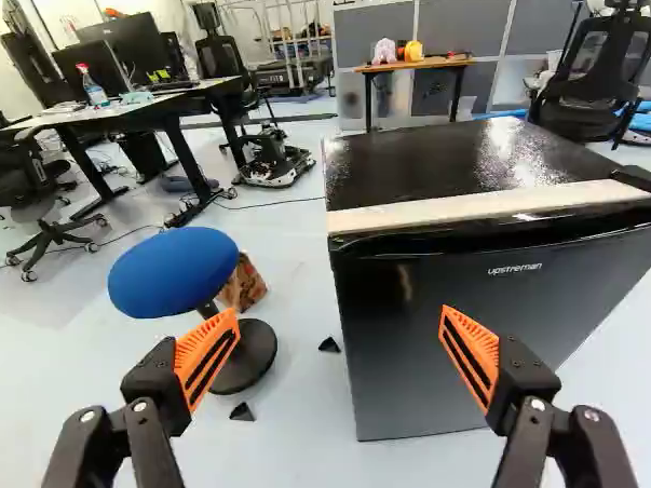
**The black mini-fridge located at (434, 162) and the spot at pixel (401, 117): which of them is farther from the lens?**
The spot at pixel (401, 117) is the farther one.

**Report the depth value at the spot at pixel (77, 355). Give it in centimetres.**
I'd say 116.7 cm.

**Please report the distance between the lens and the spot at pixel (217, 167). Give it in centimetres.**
It's about 280.4 cm away.

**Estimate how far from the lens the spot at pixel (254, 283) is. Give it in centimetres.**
The depth is 123.3 cm.

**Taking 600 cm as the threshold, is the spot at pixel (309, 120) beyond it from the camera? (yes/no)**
no

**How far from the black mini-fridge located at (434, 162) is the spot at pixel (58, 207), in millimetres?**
That's roughly 3401 mm.

